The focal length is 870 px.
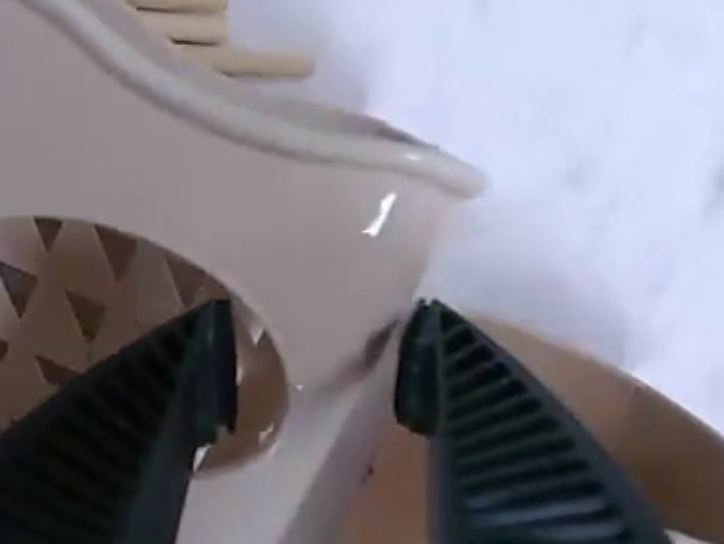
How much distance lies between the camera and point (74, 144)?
11.1cm

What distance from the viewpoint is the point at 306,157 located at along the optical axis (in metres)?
0.121

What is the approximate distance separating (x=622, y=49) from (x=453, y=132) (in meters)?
0.038

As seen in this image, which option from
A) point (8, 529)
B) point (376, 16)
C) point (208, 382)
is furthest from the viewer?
point (376, 16)

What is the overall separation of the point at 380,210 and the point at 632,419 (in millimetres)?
91

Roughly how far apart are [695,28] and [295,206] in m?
0.104

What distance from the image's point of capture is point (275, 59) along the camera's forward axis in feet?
0.568

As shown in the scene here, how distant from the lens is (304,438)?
13.9cm

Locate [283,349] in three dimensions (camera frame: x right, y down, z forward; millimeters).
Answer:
(-12, 12, 133)

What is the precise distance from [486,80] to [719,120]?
0.161 feet

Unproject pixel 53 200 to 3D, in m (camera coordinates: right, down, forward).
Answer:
(-0.041, -0.009, 0.113)

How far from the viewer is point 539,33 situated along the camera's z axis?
179 mm

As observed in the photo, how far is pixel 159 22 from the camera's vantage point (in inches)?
6.69

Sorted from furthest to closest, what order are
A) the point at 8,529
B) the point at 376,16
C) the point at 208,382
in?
1. the point at 376,16
2. the point at 208,382
3. the point at 8,529

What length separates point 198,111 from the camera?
11.3 centimetres

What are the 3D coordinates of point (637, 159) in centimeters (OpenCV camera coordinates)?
(5.7, -2.4, 18.7)

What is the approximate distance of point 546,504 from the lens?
3.71 inches

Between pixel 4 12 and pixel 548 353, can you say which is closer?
pixel 4 12

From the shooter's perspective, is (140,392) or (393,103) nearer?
(140,392)

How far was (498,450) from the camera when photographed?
0.335ft

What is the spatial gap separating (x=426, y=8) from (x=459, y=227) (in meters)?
0.046

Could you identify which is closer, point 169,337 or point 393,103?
point 169,337
